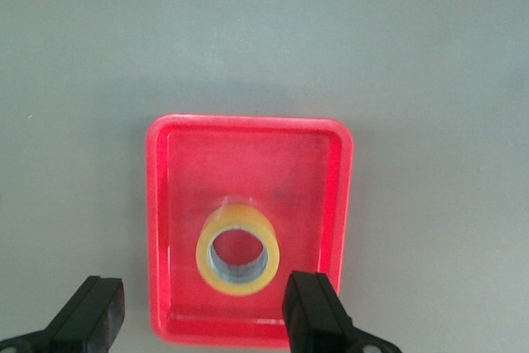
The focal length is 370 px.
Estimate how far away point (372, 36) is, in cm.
46.7
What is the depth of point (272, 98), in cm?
48.8
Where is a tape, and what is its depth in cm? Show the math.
Pixel: (243, 280)
Edges: (233, 205), (241, 295)
Apparent size = √((241 − 233)² + (295 − 205)²) = 90 px
Physical size ≈ 12.1 cm
Depth = focal length × physical size / apparent size = 370 × 12.1 / 90 = 49.7 cm
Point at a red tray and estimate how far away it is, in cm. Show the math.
Pixel: (281, 165)
Edges: (149, 228), (343, 234)
Apparent size = √((343 − 149)² + (234 − 228)²) = 194 px
Physical size ≈ 26.2 cm
Depth = focal length × physical size / apparent size = 370 × 26.2 / 194 = 50.0 cm
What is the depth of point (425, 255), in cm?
52.4
